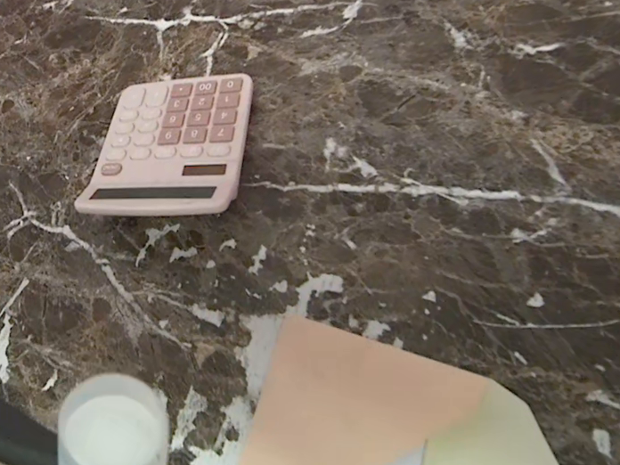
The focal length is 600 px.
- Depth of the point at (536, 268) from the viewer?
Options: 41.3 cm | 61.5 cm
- 41.3 cm
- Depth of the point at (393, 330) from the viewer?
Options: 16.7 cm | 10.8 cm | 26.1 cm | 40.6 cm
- 40.6 cm
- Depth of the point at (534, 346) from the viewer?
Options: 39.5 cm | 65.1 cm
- 39.5 cm
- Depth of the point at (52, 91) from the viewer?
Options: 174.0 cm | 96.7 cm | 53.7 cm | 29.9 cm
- 53.7 cm
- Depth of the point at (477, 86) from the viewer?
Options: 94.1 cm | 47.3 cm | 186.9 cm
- 47.3 cm
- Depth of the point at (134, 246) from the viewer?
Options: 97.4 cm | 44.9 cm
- 44.9 cm
